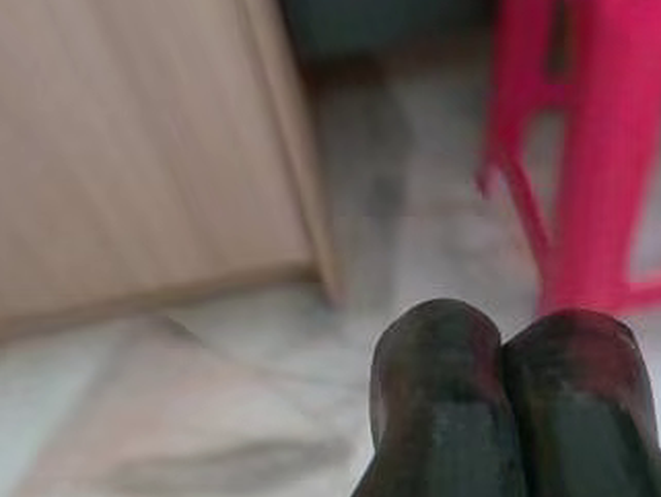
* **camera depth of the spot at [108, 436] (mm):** 924
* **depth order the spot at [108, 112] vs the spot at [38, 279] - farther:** spot at [38, 279]
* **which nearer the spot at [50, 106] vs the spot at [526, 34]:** spot at [50, 106]
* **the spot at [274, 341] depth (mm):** 965
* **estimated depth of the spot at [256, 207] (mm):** 848
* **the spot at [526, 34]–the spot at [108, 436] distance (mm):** 613
